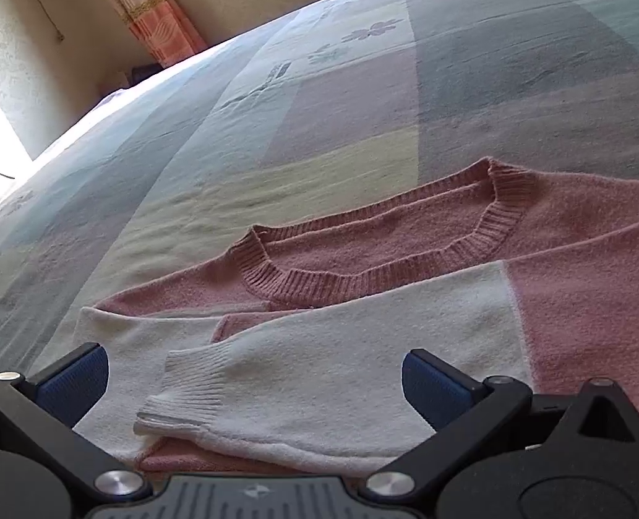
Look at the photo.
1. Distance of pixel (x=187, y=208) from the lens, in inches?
It's roughly 18.6 in from the lens.
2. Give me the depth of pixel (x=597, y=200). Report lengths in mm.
Approximately 236 mm.
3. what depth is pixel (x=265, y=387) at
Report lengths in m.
Depth: 0.244 m.
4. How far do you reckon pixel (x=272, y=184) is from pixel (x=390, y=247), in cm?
~17.5 cm
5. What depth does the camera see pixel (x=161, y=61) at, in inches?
Its depth is about 88.8 in.
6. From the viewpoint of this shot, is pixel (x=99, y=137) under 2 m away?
Yes.
